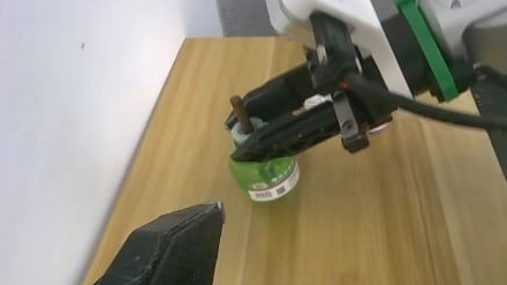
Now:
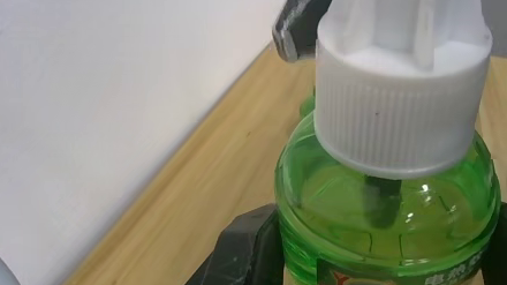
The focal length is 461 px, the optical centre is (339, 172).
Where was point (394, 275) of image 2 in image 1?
moved
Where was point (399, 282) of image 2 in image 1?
moved
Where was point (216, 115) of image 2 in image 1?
[121, 209]
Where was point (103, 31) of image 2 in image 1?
out of view
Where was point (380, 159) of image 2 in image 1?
moved
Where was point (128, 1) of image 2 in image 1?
out of view
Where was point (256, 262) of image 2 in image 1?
on the gripper
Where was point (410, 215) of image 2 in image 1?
moved
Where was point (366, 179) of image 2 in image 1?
moved
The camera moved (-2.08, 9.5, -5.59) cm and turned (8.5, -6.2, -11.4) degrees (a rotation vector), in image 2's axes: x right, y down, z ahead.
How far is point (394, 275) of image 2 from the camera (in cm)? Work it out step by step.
In image 1: it moved, so can't triangulate
Depth ≈ 7.4 cm
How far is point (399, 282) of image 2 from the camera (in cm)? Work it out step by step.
In image 1: it moved, so can't triangulate
Depth ≈ 7.5 cm
